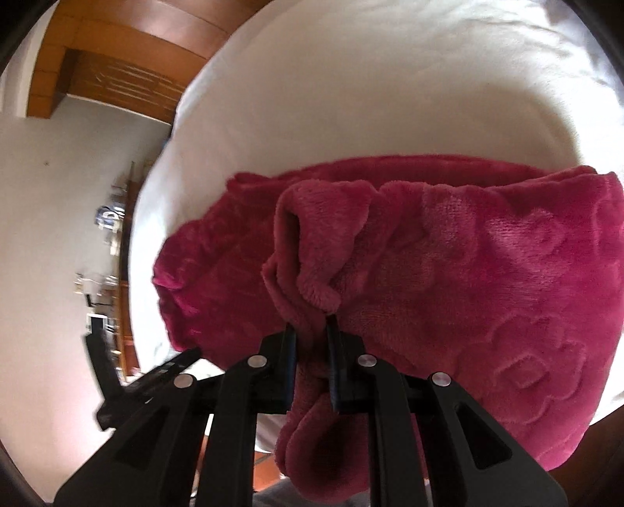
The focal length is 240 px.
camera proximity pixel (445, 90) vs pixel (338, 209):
pixel (338, 209)
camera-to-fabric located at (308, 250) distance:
11 centimeters
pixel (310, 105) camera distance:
23 centimeters
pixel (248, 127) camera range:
29 centimeters
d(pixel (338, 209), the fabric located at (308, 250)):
2 centimeters
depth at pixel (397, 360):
13 centimeters
